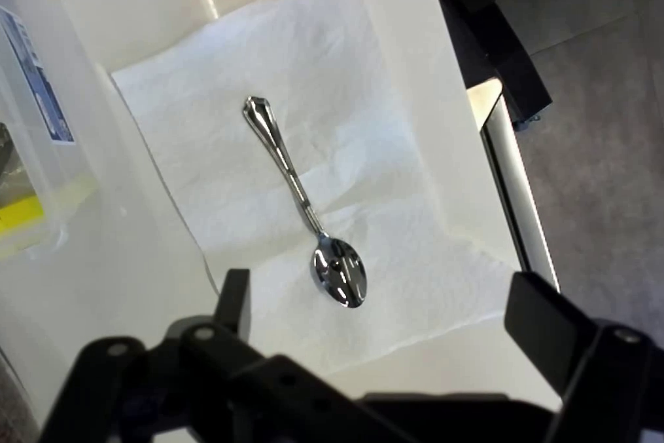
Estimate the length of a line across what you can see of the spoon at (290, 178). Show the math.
True size ≈ 17.4 cm
Edges: (247, 98), (359, 305)
Apparent size = √((359 − 247)² + (305 − 98)²) = 235 px
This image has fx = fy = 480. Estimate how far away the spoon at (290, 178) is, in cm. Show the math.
Depth = focal length × true size ÷ apparent size = 480 × 17.4 ÷ 235 = 35.5 cm
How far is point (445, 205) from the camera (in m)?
0.355
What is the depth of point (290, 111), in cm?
34.0
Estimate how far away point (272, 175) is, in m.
0.352
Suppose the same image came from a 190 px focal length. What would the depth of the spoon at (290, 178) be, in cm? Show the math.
Depth = focal length × true size ÷ apparent size = 190 × 17.4 ÷ 235 = 14.1 cm
